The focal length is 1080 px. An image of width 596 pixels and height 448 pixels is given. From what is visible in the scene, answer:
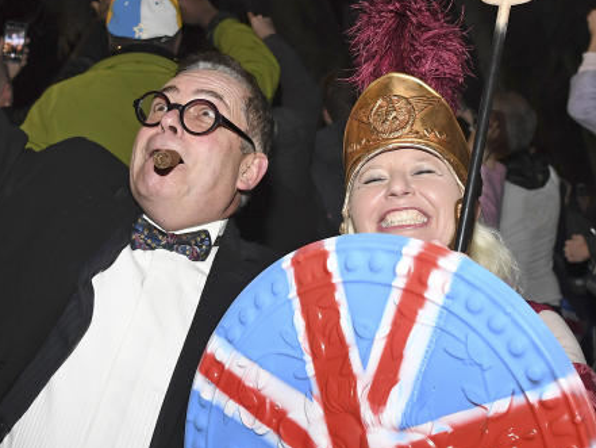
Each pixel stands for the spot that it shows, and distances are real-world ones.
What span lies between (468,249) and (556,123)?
16997 mm

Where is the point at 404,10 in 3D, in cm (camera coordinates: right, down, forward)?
(25, -50, 250)

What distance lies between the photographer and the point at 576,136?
775 inches

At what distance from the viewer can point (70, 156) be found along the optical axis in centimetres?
248

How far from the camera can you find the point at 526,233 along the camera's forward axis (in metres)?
5.40

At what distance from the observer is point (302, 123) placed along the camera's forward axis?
4.17m

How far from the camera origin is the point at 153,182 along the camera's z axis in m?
2.36

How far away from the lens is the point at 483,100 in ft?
7.02

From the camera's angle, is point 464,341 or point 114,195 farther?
point 114,195

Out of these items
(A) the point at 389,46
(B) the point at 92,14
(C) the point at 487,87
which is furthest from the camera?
(B) the point at 92,14

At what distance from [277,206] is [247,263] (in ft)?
3.45

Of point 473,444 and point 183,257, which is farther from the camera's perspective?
point 183,257

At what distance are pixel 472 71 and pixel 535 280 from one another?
2.97 m

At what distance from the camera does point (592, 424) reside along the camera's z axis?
5.57 feet

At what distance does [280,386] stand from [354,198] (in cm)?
57

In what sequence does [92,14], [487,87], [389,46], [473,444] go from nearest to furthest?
[473,444], [487,87], [389,46], [92,14]

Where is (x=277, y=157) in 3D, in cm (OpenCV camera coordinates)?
(-8, -25, 408)

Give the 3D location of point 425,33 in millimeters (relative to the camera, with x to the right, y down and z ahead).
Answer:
(301, -451, 2518)

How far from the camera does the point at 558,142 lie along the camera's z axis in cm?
1975

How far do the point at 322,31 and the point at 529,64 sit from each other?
7952mm

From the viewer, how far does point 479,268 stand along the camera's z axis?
1.78 m

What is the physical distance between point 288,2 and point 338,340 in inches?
248

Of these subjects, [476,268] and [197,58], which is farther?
[197,58]
